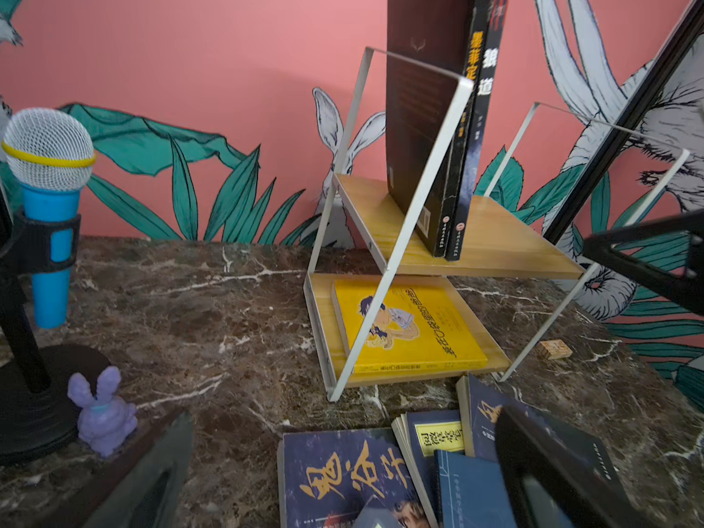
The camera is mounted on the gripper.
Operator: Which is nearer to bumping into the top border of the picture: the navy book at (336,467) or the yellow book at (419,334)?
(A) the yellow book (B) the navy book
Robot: A
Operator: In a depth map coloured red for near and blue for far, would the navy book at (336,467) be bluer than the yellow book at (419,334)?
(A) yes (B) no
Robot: B
